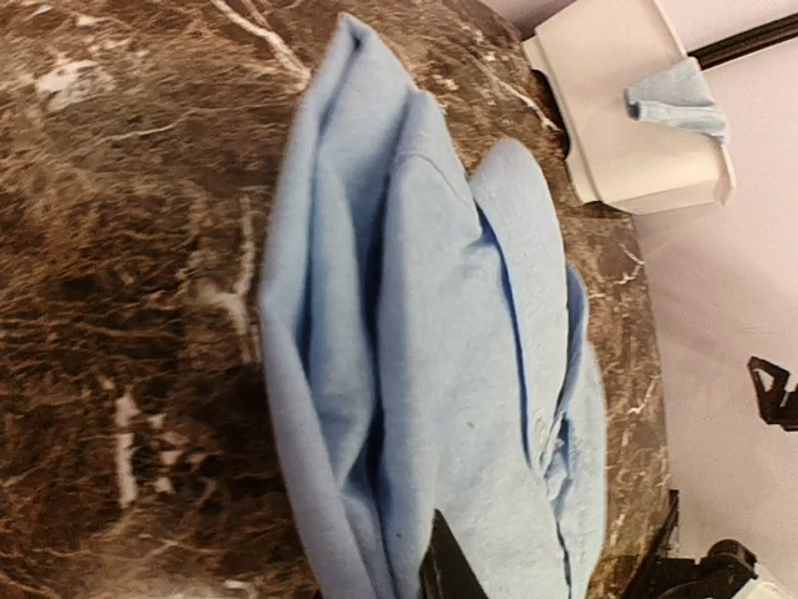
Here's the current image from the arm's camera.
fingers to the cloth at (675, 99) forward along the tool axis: 28 cm.
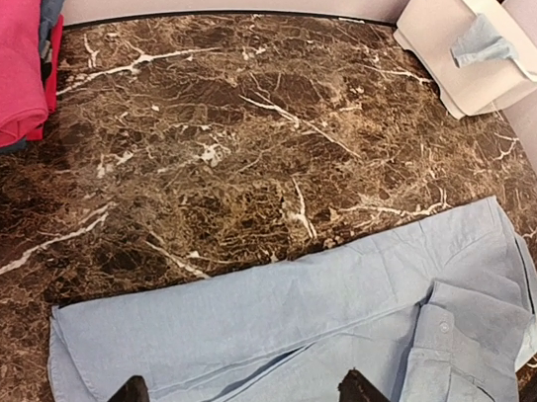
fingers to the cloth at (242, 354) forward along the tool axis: 14 cm.
